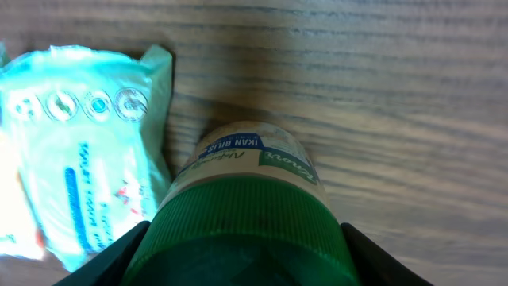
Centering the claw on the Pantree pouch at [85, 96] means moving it 70 mm left and 44 mm up.
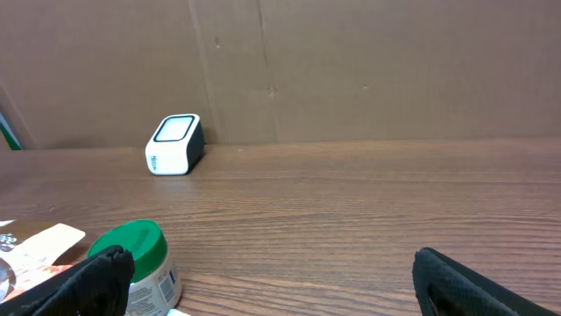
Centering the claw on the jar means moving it 116 mm left and 152 mm down.
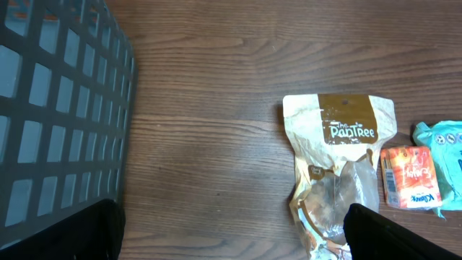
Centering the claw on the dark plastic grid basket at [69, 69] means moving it 122 mm left and 36 mm up.
